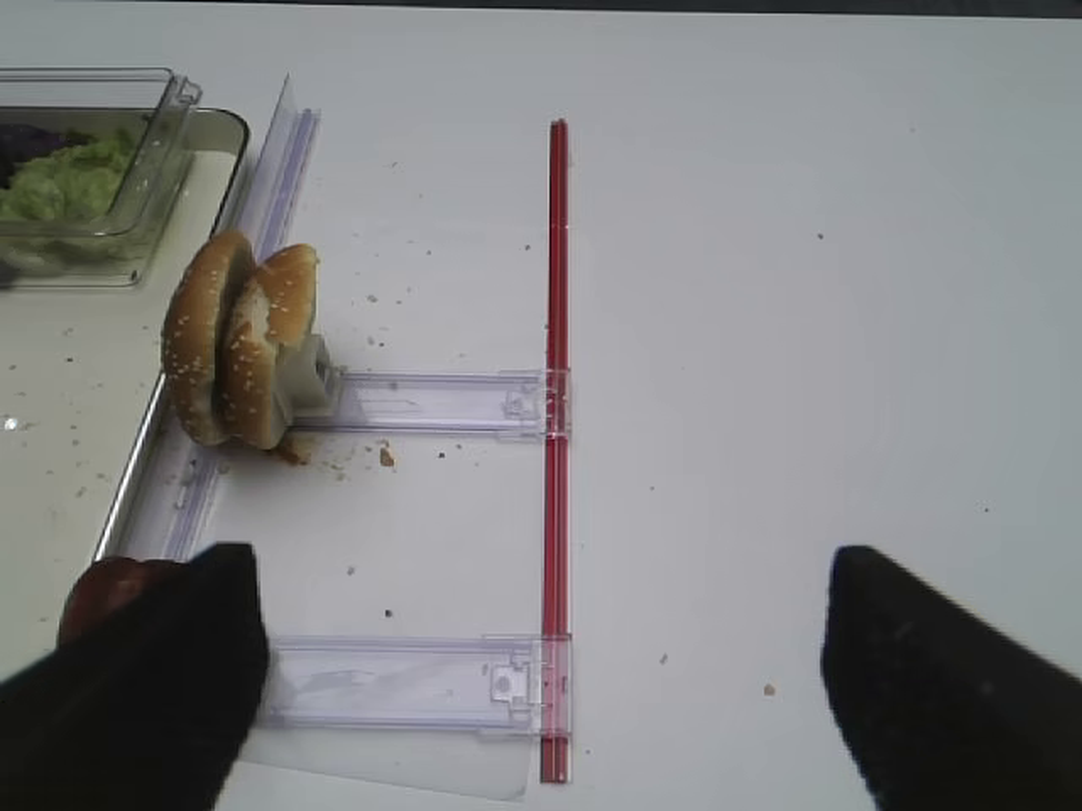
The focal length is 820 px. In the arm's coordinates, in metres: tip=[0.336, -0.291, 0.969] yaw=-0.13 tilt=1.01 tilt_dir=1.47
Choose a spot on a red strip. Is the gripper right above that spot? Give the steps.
Red strip: at (553, 424)
Where the gripper would land: below the image
Offset right in the image ≈ -0.002 m
Offset up in the image ≈ 0.176 m
Image right, in the arm's axes = (cos(yaw), sin(yaw)) = (cos(-0.13), sin(-0.13)) = (0.992, -0.130)
Image up, in the arm's axes = (-sin(yaw), cos(yaw)) = (0.130, 0.992)
Move = offset right × image right + offset up × image up = -0.002 × (0.992, -0.130) + 0.176 × (0.130, 0.992) = (0.021, 0.175) m
New position = tip + move = (0.336, -0.291) + (0.021, 0.175) = (0.357, -0.116) m
Length of the move = √(0.021² + 0.175²) = 0.176 m
Lined up (within 0.02 m)? 0.176 ≥ 0.02, so no
